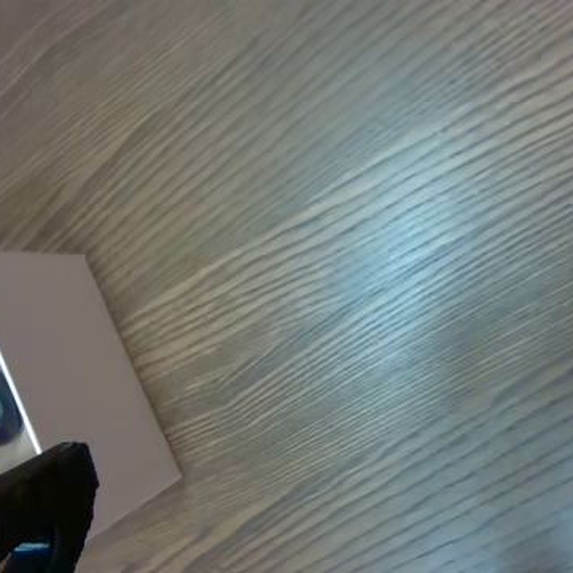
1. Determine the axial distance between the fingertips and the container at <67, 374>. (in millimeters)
Around 199 mm
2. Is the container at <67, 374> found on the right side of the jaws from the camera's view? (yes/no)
No
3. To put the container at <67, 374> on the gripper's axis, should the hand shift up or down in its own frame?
Down
